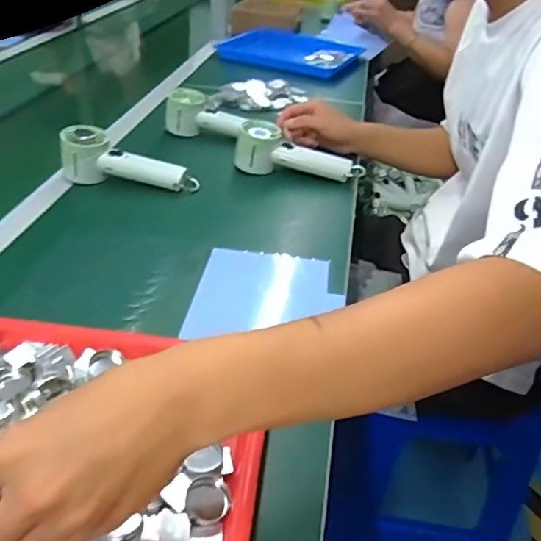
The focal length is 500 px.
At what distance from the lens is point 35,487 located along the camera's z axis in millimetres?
232

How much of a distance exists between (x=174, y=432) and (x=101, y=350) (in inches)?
7.60

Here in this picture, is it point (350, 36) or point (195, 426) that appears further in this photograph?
point (350, 36)

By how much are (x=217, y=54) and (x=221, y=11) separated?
22.4 cm

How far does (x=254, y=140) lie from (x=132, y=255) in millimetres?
250

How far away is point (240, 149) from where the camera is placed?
765 mm

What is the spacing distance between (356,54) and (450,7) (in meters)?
0.333

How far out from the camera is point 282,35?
1.350 metres

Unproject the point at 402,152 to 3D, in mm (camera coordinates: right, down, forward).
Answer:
(224, -201, 857)

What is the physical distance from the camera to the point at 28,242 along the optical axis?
2.194ft

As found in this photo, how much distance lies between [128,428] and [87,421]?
0.021 meters

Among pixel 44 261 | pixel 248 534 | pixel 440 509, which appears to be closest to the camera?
pixel 248 534

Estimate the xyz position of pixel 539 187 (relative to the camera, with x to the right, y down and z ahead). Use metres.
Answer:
(0.191, -0.059, 0.357)

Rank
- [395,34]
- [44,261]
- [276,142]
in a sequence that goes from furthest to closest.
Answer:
1. [395,34]
2. [276,142]
3. [44,261]

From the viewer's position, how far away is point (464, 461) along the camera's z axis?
1.179 m

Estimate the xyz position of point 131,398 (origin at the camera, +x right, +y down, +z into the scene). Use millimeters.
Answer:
(-71, 66, 258)

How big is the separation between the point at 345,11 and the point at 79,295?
1.405 metres

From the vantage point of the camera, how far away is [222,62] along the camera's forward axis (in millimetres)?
1302

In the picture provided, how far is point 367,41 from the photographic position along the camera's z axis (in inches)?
62.12

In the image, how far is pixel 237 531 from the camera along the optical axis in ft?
1.054

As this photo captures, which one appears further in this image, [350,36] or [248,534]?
[350,36]

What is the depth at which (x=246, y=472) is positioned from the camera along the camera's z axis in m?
0.351
